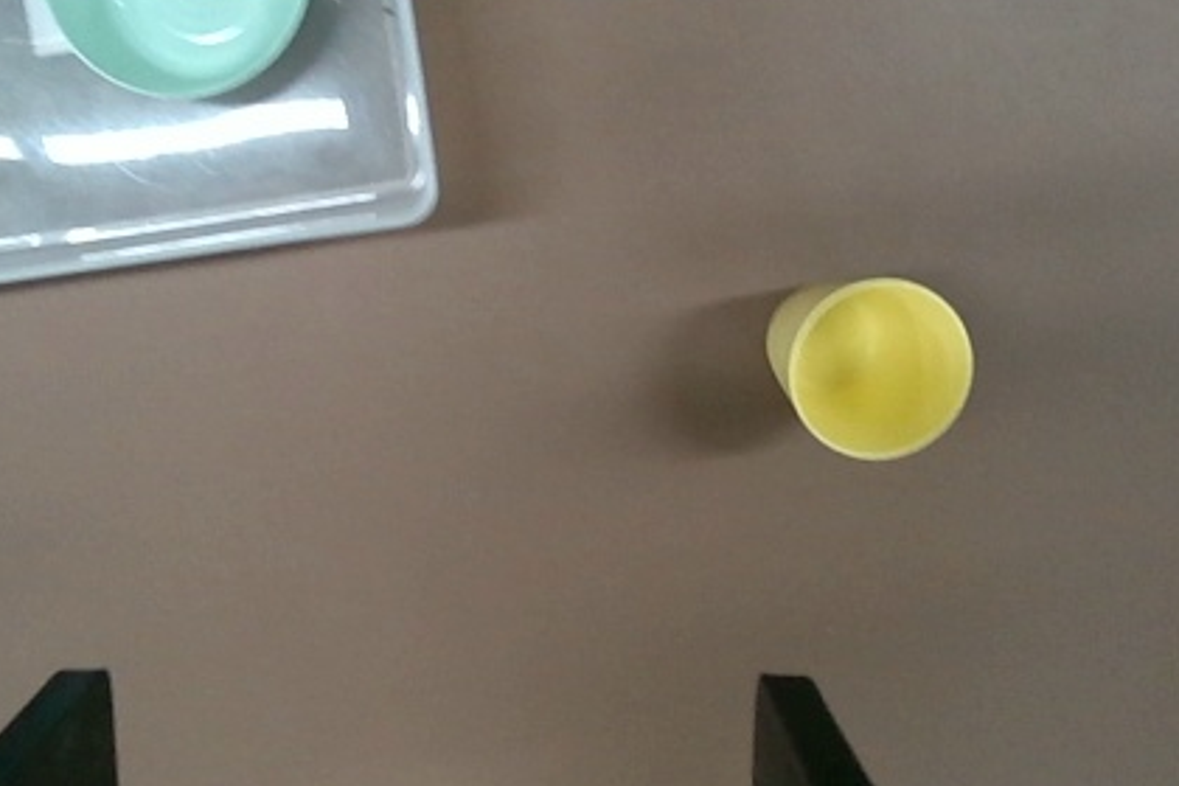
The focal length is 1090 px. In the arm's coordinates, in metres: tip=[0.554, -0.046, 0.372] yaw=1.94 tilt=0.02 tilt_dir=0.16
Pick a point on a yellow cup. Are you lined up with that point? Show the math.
Yellow cup: pixel (871, 357)
Spot straight below the gripper: (485, 376)
Offset right in the image ≈ 0.188 m
Offset up in the image ≈ 0.006 m
Image right, in the arm's axes = (cos(yaw), sin(yaw)) = (cos(1.94), sin(1.94)) = (-0.361, 0.933)
Image up, in the arm's axes = (-sin(yaw), cos(yaw)) = (-0.933, -0.361)
Move = offset right * image right + offset up * image up = 0.188 * (-0.361, 0.933) + 0.006 * (-0.933, -0.361) = (-0.073, 0.173) m
New position = tip + move = (0.554, -0.046) + (-0.073, 0.173) = (0.481, 0.127) m
Length of the move = sqrt((-0.073)^2 + 0.173^2) = 0.188 m
Lined up (within 0.02 m)? 0.188 >= 0.02, so no
